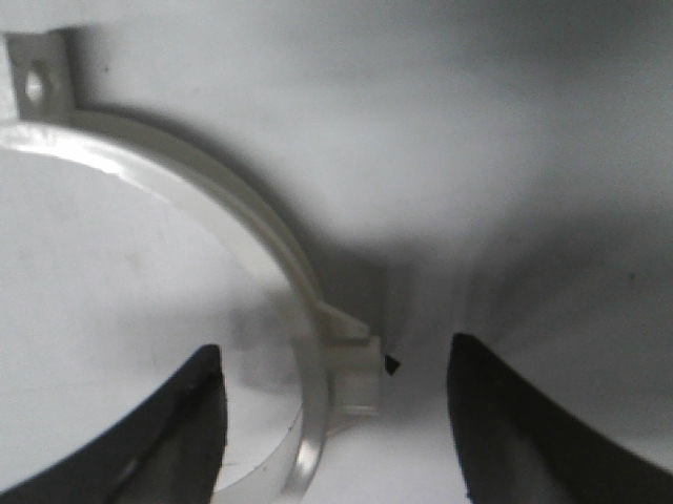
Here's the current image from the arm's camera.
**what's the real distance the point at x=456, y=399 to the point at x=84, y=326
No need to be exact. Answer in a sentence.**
distance from the point at x=456, y=399 to the point at x=84, y=326 is roughly 0.10 m

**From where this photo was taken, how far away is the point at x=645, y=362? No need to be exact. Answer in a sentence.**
In this image, the depth of the point at x=645, y=362 is roughly 0.13 m.

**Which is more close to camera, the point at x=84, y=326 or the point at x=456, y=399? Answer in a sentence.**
Checking the point at x=84, y=326 against the point at x=456, y=399, the one with less depth is the point at x=456, y=399.

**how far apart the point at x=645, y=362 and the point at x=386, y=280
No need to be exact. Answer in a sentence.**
The real-world distance between the point at x=645, y=362 and the point at x=386, y=280 is approximately 0.07 m.

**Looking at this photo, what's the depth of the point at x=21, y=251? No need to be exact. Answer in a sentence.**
The distance from the camera to the point at x=21, y=251 is 0.13 m.

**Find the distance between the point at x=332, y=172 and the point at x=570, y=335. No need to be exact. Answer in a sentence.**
The actual distance between the point at x=332, y=172 and the point at x=570, y=335 is close to 0.07 m.

